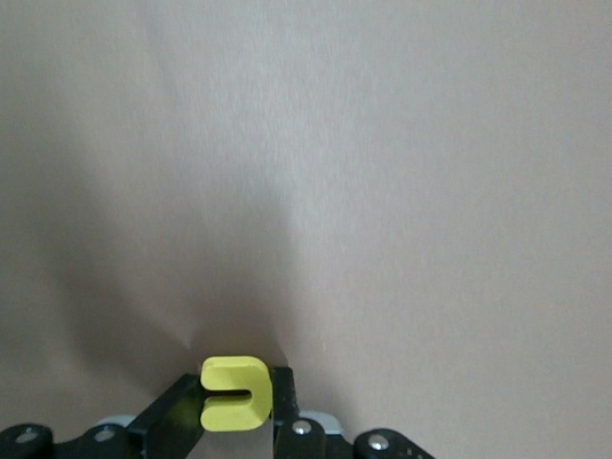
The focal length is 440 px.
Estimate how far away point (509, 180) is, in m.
0.16
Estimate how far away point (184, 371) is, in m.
0.16
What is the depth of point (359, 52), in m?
0.15
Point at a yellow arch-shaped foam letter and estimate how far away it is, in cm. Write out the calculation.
Location: (227, 412)
Opposite edges: (236, 356), (236, 430)
Apparent span = 430 − 356 = 74 px
Real span ≈ 2.4 cm
Distance from the camera = focal length × real span ÷ apparent span = 440 × 2.4 ÷ 74 = 14.3 cm
